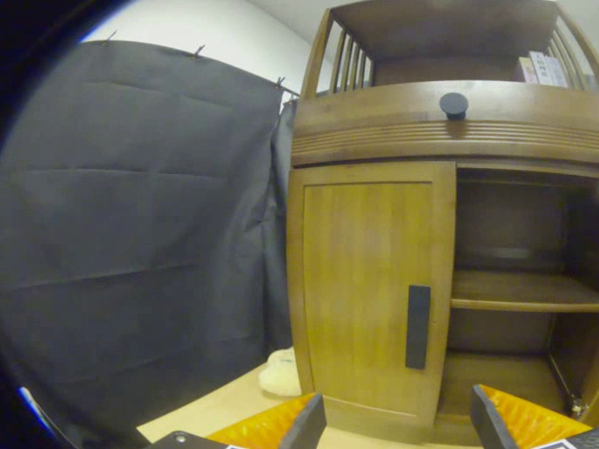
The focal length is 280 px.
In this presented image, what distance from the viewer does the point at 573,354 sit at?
0.303 meters

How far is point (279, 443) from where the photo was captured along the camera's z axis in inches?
3.16

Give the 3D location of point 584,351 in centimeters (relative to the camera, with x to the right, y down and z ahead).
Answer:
(51.6, 26.9, 25.7)

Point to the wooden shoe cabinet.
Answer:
(458, 125)

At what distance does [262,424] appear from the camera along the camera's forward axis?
9.4 centimetres

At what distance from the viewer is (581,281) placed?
13.58 inches

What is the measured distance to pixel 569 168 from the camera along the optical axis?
248 mm

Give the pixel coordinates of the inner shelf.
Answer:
[528,292]

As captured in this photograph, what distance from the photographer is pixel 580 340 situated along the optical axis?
0.289 metres

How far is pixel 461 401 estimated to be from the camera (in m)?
0.391

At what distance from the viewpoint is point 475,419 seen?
0.085 m

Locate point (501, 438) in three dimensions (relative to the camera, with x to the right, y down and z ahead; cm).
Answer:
(6.9, 9.3, 5.4)
